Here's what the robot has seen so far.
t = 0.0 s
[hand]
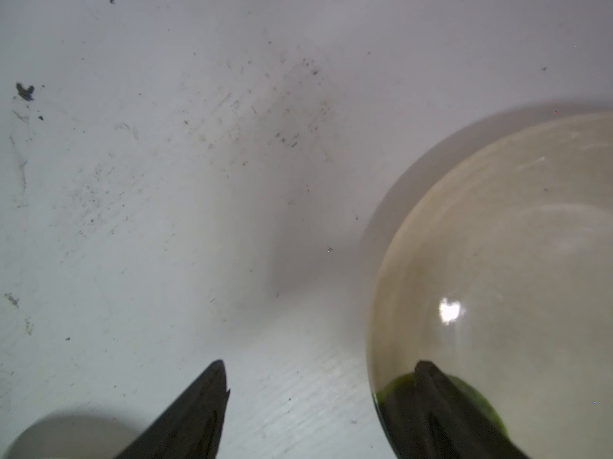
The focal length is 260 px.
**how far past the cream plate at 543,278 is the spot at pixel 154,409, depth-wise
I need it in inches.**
1.7 in.

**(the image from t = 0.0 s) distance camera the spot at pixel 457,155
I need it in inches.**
4.0 in.

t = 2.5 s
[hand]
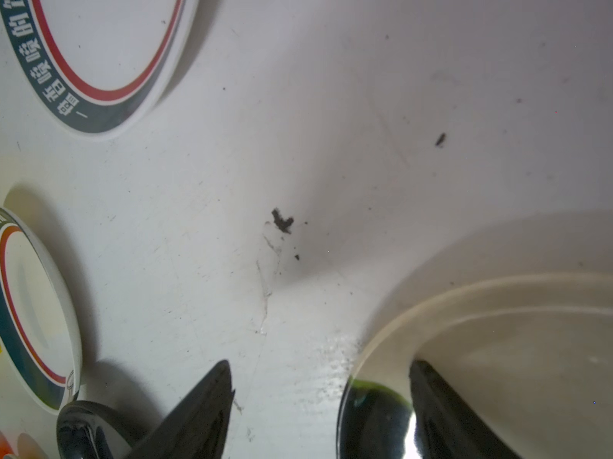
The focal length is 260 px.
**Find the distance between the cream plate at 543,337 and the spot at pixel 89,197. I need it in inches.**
10.1 in.

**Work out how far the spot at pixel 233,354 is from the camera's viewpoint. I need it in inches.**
5.8 in.

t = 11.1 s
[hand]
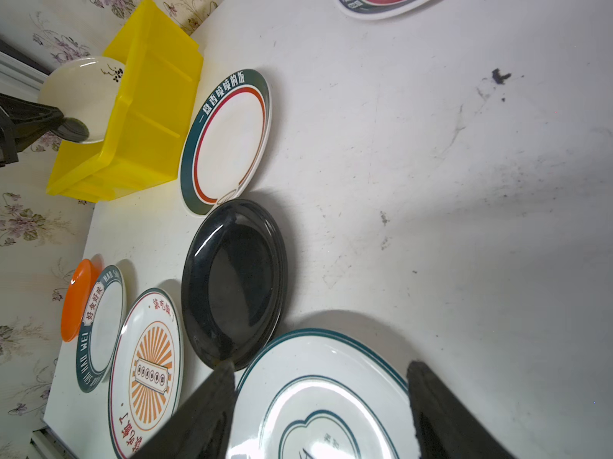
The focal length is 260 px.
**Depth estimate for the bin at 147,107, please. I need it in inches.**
14.6 in.

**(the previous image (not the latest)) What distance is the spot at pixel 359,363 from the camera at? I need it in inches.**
4.3 in.

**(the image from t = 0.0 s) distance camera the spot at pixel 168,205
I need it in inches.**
5.2 in.

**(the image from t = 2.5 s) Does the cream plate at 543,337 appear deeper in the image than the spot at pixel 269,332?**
No.

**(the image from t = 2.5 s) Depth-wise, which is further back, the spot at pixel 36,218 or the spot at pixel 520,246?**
The spot at pixel 36,218.

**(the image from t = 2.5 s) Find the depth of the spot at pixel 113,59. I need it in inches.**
5.7 in.

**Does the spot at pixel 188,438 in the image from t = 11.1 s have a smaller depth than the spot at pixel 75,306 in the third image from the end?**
Yes.

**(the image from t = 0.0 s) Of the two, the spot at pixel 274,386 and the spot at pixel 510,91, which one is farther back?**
The spot at pixel 274,386.

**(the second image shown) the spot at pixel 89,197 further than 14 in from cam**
No.

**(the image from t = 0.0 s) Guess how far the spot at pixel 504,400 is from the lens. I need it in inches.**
4.1 in.

